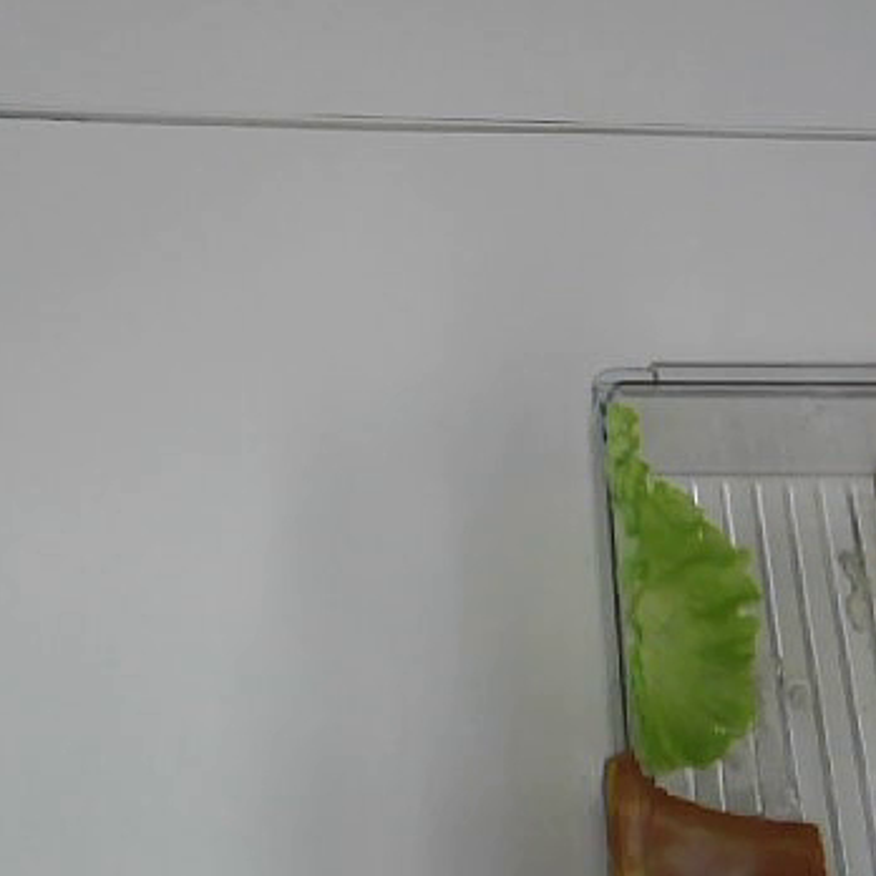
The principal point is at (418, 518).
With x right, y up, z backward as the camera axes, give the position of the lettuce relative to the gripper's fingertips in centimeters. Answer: [8.9, 0.7, -28.8]
